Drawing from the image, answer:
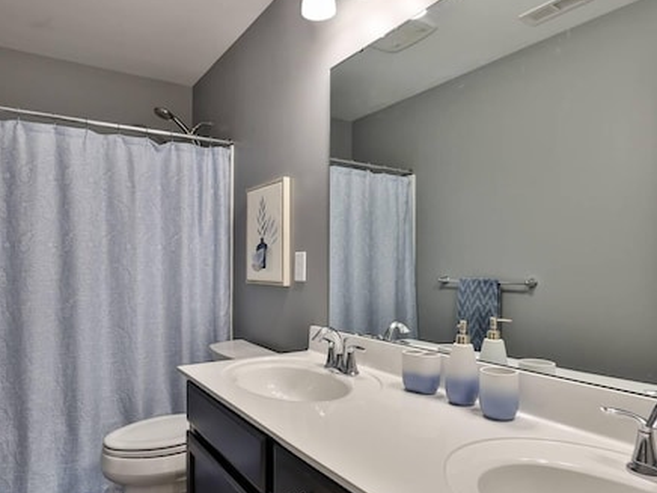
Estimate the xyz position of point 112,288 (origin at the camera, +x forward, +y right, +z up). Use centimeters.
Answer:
(218, -111, -22)

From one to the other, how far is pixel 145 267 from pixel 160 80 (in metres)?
1.39

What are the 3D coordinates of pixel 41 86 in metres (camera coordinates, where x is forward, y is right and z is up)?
(2.54, -1.67, 0.92)

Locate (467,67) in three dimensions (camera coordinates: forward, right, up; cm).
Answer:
(133, 39, 50)

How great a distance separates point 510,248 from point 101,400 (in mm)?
1990

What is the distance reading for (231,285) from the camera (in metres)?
2.52

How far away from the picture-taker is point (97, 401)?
209 cm

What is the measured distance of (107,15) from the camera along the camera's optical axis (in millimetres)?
2203

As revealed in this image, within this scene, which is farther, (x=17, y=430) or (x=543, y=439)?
(x=17, y=430)

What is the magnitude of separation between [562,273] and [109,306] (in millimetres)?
1989

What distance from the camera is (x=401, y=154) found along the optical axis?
1.52 meters

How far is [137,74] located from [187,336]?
1718 mm

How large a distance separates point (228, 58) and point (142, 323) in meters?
1.56

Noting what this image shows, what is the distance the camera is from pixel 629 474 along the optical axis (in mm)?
770

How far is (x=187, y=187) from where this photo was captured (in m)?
2.40

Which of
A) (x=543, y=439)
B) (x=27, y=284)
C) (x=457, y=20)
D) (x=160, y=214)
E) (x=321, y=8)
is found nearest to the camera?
(x=543, y=439)

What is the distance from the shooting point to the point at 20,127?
6.53 ft

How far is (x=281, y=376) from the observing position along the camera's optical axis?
1558 millimetres

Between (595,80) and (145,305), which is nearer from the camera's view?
(595,80)

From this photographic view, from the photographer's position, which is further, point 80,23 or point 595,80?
point 80,23

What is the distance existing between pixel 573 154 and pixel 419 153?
48 centimetres

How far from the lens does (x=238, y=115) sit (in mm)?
2466

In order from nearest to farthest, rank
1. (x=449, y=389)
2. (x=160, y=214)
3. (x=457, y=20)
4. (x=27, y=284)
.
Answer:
(x=449, y=389), (x=457, y=20), (x=27, y=284), (x=160, y=214)
